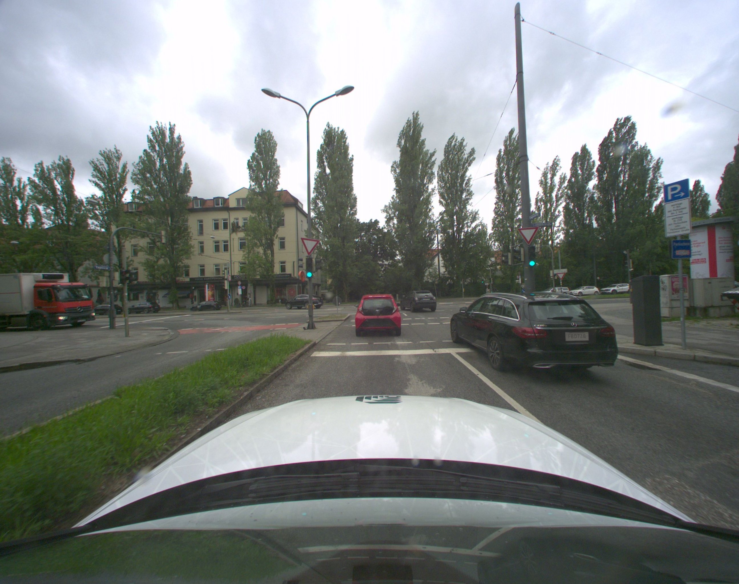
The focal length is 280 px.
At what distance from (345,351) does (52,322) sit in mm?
22679

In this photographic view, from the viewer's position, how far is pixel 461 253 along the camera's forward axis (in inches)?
1955

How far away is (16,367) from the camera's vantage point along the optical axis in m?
6.84

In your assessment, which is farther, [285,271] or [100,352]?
[285,271]

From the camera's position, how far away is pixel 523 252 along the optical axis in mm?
47142

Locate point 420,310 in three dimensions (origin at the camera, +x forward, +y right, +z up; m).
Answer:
(19.01, 3.11, -1.34)

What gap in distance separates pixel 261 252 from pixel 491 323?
51.4 metres

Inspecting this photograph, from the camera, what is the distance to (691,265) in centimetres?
1424

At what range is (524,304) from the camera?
470 cm

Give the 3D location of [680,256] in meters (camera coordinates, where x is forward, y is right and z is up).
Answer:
(6.24, 6.91, 0.75)

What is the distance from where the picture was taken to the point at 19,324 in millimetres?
17799

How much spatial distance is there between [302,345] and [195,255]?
54580mm

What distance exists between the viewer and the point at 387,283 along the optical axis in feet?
164

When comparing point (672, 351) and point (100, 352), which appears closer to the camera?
point (672, 351)

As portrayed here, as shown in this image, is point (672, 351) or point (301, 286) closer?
point (672, 351)

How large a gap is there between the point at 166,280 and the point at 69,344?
133 ft

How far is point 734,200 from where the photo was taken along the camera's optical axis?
14342 millimetres

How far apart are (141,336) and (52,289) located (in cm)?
1228

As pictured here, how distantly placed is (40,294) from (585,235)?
65.9 m

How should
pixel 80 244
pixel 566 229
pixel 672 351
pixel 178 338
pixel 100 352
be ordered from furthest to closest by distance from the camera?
pixel 566 229, pixel 80 244, pixel 178 338, pixel 100 352, pixel 672 351

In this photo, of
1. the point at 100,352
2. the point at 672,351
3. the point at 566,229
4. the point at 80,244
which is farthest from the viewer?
the point at 566,229

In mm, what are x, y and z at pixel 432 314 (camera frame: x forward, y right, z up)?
(17245, 3611, -1501)

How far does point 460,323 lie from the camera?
7427mm
